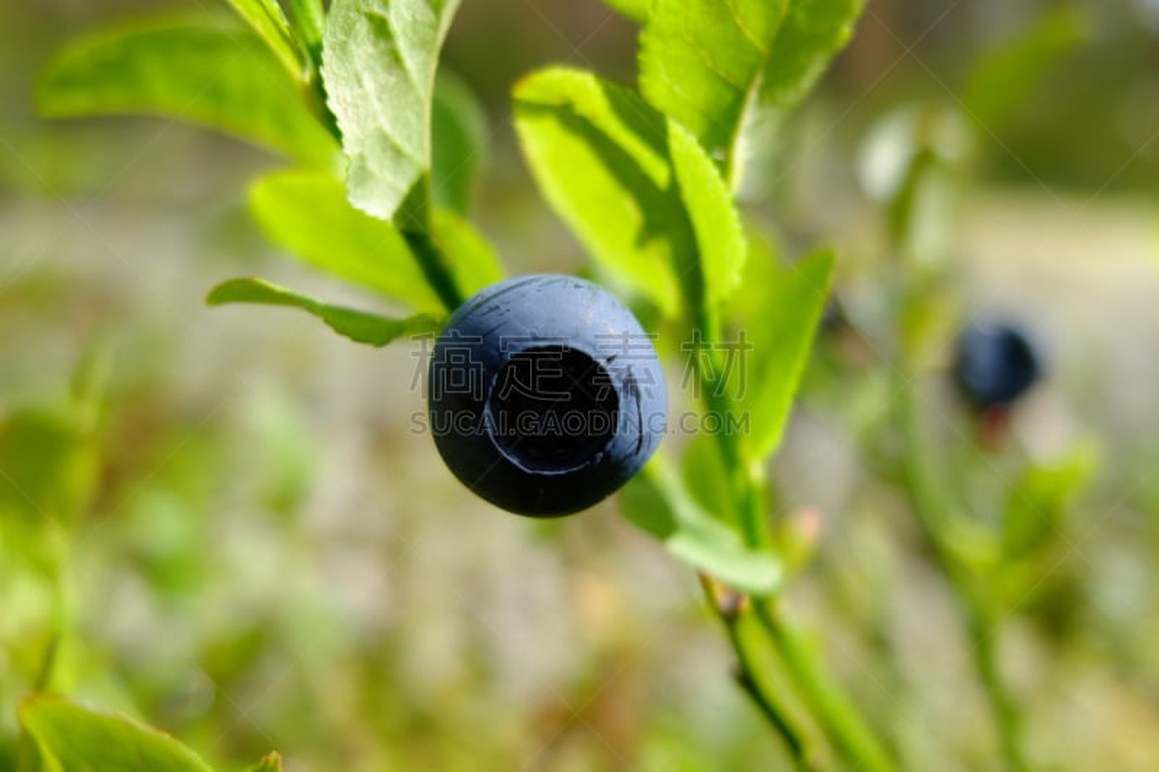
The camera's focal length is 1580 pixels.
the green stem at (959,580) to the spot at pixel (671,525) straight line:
4 centimeters.
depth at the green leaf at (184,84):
7 centimeters.
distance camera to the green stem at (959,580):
9 centimeters.
